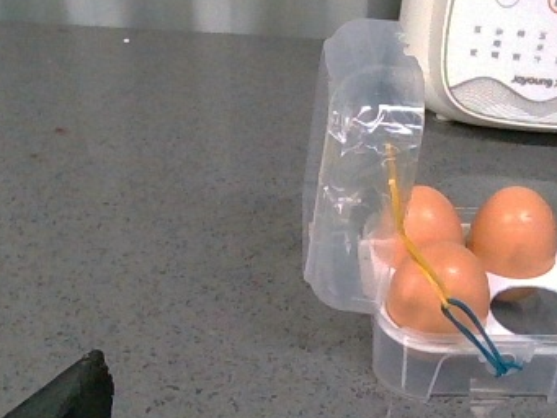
Q1. What's the camera's distance to pixel <330, 61>? [centimeters] Reply in plain English.
A1. Close to 25.3 cm.

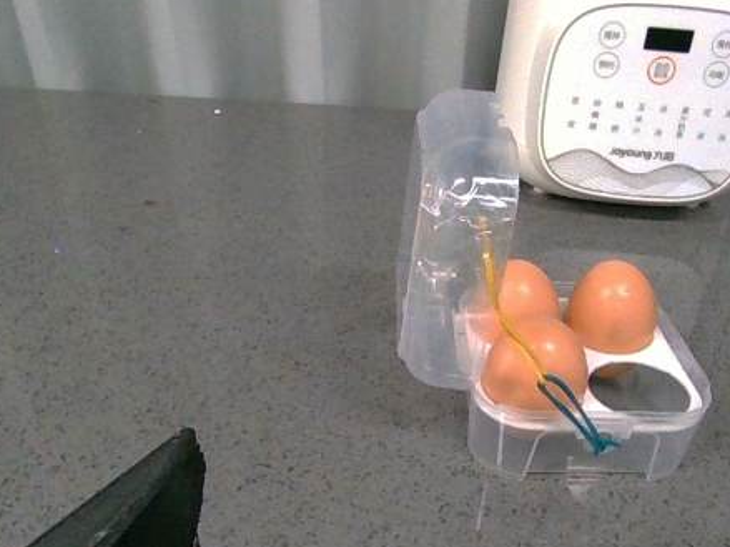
Q2. What's the camera's distance to pixel <537, 70>? [centimeters] Reply in plain English.
A2. Close to 47.4 cm.

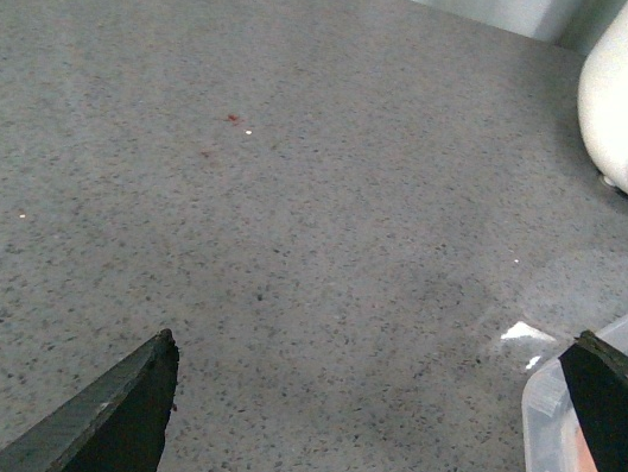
Q3. What's the camera's distance to pixel <139, 108>? [centimeters] Reply in plain English.
A3. Close to 35.1 cm.

